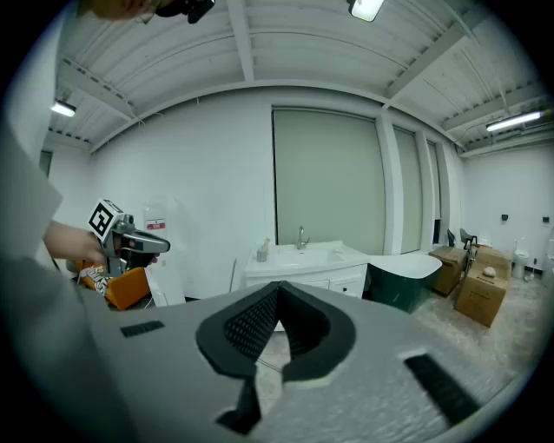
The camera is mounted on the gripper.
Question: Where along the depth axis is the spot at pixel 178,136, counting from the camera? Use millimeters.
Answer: 1238 millimeters.

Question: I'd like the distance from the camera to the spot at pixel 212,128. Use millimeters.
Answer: 1258 millimeters.

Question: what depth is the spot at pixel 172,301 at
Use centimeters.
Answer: 109.4 centimeters.

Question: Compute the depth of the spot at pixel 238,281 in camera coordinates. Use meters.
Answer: 1.432 meters.

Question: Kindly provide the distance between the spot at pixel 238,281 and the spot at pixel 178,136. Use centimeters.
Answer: 191.3 centimeters.

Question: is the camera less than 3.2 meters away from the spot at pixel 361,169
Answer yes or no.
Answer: Yes.

